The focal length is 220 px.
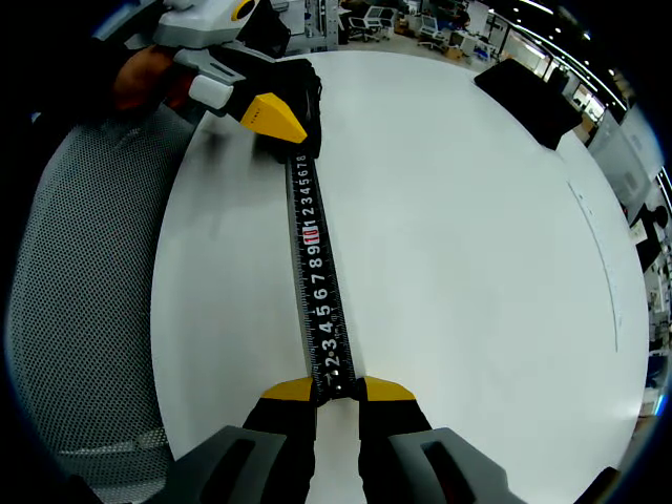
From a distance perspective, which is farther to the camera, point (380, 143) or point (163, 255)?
point (380, 143)

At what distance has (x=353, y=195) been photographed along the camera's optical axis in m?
0.170

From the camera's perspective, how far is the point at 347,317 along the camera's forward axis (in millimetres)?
140

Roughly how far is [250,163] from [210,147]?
0.076 m

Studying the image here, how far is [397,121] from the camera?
0.677 feet

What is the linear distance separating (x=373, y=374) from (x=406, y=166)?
0.174m

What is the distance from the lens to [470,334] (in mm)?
135

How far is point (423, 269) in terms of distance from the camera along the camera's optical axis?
151 mm

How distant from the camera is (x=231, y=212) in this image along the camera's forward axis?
16.8 centimetres

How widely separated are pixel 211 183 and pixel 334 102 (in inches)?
6.84

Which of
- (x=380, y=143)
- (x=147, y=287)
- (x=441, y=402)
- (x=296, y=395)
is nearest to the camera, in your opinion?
(x=296, y=395)

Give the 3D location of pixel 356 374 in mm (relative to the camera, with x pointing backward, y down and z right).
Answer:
(-128, 67, 12)

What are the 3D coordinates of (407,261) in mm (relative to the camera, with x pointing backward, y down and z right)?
(-152, -4, 50)

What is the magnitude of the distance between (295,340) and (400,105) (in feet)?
0.942

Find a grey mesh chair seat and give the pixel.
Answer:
(90, 315)

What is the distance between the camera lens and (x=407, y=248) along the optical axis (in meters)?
0.156

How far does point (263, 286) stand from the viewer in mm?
147

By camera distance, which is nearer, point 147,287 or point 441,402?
point 441,402
